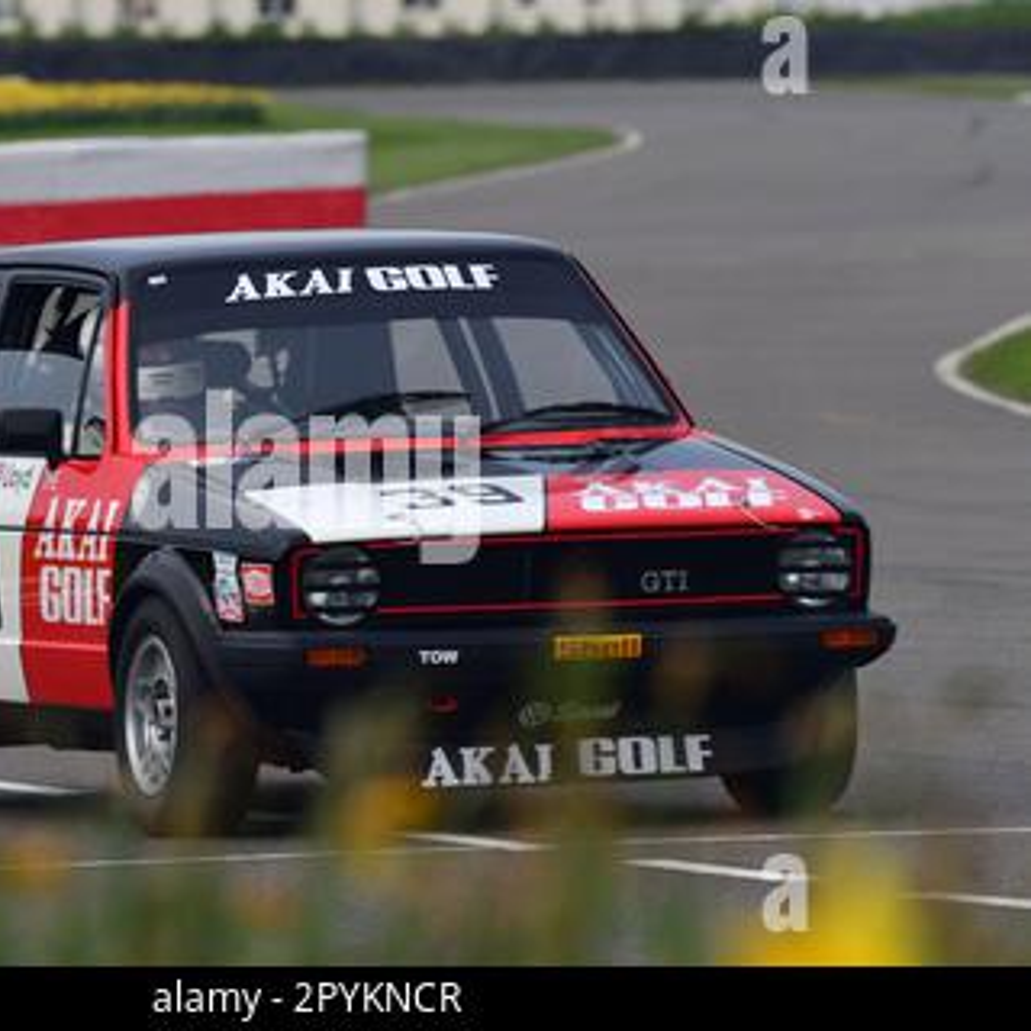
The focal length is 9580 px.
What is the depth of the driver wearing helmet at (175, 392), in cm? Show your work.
Endpoints: (171, 342), (171, 442)
Real size ≈ 25.8 cm
Size in pixels = 442 - 342 = 100 px
Depth = focal length · real size / size in pixels = 9580 · 25.8 / 100 = 2471.6 cm
